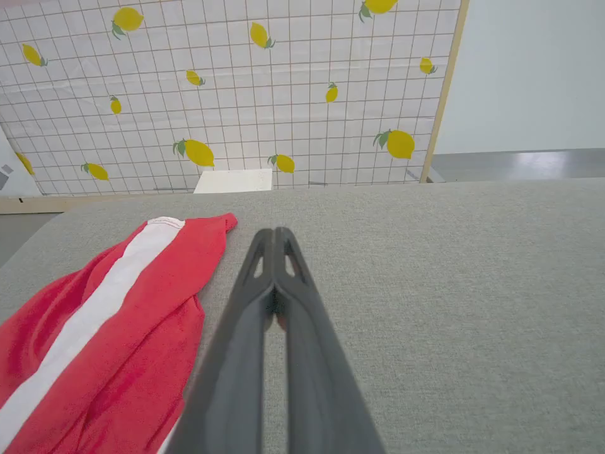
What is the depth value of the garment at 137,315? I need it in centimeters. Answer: About 20.1 cm.
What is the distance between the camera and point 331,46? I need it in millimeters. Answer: Looks like 734 mm.
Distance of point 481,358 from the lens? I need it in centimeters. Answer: Estimated at 23.3 cm.
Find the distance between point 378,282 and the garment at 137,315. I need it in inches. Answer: 7.8 in or so.
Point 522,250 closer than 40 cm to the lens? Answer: Yes
